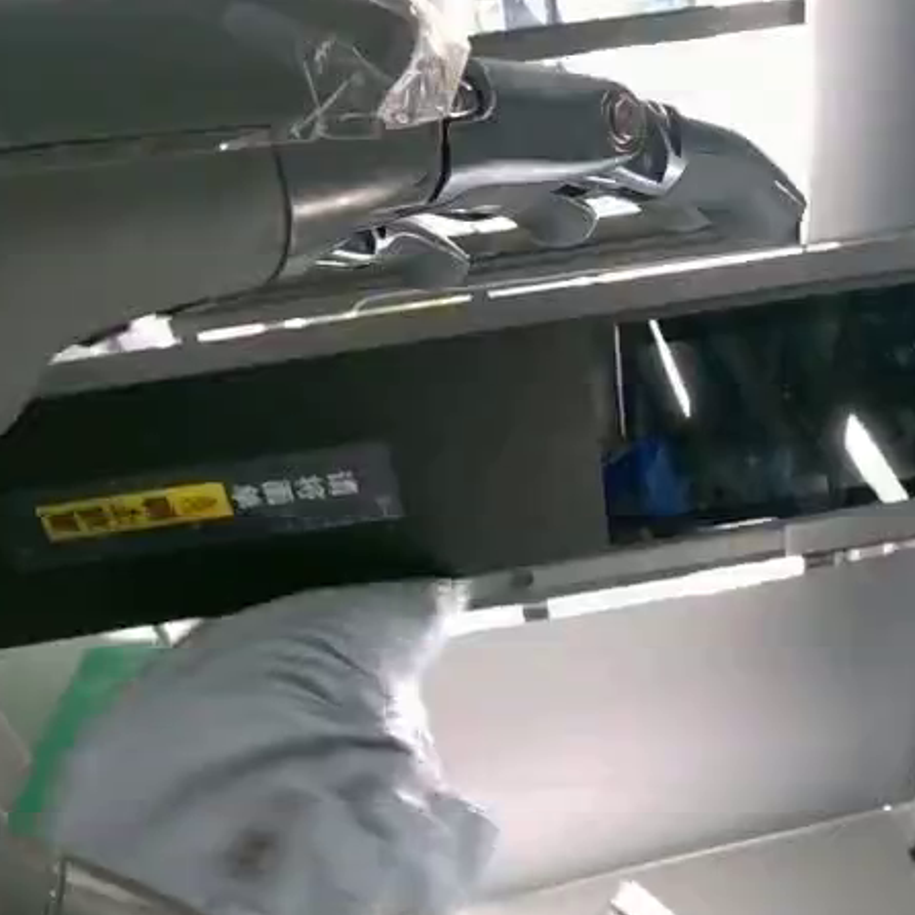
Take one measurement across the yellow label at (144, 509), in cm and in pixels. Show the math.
Real size ≈ 9.7 cm
Edges: (41, 524), (228, 498)
Size in pixels = sqrt((228 - 41)^2 + (524 - 498)^2) = 189 px
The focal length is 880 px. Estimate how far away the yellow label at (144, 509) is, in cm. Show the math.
Depth = focal length * real size / size in pixels = 880 * 9.7 / 189 = 45.2 cm
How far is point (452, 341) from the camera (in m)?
0.416
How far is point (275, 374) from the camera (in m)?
0.416
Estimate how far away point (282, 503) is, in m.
0.455
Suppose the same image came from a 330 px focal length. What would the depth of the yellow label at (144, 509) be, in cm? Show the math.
Depth = focal length * real size / size in pixels = 330 * 9.7 / 189 = 16.9 cm
